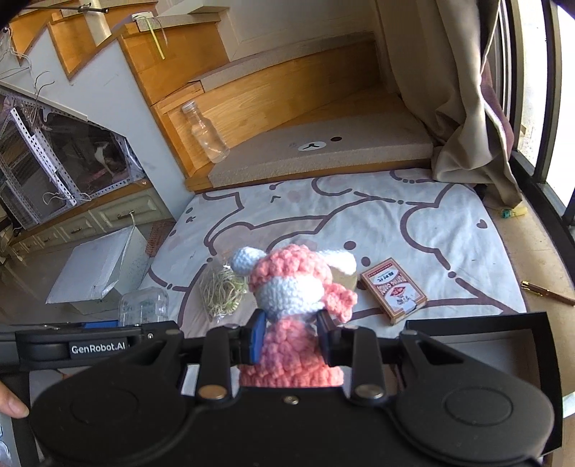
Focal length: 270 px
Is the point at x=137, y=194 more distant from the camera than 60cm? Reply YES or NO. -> YES
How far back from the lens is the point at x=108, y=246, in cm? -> 73.9cm
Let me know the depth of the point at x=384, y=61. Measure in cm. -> 72.9cm
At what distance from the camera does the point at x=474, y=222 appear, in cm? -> 40.1cm
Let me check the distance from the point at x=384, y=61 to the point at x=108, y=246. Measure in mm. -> 1136mm
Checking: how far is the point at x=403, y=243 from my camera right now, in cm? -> 41.0cm
